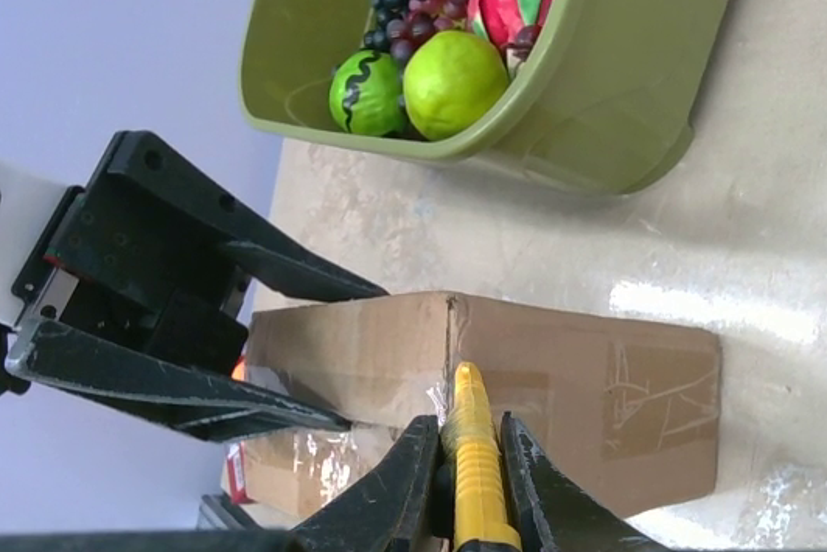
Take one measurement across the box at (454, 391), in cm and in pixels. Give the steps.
Physical span ≈ 26.2 cm
Edge pixels: (248, 361), (716, 431)
Span in pixels = √((716 − 248)² + (431 − 361)²) = 473 px
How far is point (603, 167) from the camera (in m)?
0.37
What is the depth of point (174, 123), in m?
0.78
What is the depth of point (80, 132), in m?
0.71
